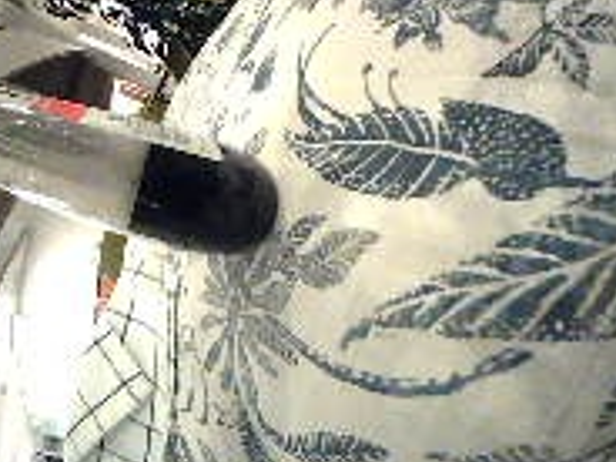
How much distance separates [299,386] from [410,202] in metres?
0.076

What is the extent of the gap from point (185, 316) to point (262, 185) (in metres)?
0.136

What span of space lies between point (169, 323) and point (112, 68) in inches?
219.67

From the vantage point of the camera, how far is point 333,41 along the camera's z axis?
10.3cm

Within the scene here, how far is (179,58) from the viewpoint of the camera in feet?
4.552

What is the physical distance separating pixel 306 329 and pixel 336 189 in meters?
0.052

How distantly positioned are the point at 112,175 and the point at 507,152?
113 millimetres

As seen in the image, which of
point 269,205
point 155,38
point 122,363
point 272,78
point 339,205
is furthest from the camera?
point 155,38

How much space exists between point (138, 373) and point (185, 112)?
1.146 feet

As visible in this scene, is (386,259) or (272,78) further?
(272,78)

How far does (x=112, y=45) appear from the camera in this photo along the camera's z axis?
2.876m

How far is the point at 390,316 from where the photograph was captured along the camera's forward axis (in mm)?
68

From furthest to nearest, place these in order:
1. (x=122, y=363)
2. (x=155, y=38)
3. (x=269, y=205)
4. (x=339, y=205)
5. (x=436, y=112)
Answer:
(x=155, y=38)
(x=122, y=363)
(x=269, y=205)
(x=339, y=205)
(x=436, y=112)

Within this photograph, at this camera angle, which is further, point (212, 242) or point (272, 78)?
point (272, 78)

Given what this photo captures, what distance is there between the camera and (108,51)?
116.28 inches

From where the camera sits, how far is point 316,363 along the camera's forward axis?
0.084 metres

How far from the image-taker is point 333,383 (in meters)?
0.078

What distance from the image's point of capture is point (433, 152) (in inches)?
2.52

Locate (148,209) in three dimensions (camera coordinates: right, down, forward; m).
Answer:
(-0.053, -0.006, 0.076)

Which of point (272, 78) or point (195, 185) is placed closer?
point (195, 185)

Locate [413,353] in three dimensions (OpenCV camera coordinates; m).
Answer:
(0.027, 0.033, 0.061)

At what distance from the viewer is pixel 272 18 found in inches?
6.56

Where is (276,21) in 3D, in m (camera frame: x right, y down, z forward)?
(-0.027, -0.166, 0.159)
